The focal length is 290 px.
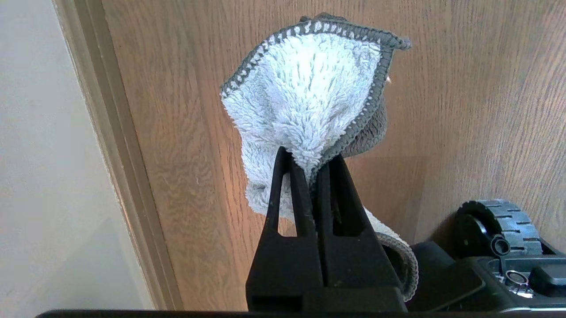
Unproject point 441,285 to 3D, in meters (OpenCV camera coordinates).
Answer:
(0.208, 0.159, 0.373)

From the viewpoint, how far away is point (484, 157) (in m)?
0.503

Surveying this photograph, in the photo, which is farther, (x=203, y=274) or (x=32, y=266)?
(x=203, y=274)

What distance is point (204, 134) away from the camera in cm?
48.4

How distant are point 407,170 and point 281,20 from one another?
329 mm

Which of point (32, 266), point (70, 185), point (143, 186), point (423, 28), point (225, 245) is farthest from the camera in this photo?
point (225, 245)

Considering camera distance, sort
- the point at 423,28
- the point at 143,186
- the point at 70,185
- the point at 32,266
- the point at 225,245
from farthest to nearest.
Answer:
1. the point at 225,245
2. the point at 143,186
3. the point at 423,28
4. the point at 70,185
5. the point at 32,266

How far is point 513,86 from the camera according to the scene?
1.482 ft

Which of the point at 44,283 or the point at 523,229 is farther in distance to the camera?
the point at 523,229

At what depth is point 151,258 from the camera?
523mm

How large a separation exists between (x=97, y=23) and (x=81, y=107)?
119mm

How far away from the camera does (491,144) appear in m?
0.492

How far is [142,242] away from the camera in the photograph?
498mm

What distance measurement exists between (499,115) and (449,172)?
121 millimetres

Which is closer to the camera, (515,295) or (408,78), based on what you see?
(515,295)

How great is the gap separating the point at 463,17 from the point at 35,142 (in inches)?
22.31

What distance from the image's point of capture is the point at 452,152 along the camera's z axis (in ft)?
1.640

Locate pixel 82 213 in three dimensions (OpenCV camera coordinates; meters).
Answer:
(-0.259, 0.067, 0.379)

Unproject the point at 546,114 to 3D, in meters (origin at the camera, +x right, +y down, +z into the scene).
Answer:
(0.435, -0.080, 0.469)

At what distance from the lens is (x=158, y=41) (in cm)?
42.3

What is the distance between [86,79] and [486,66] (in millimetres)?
572

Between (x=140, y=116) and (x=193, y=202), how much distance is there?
0.574 ft

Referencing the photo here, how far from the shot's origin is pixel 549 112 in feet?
1.537
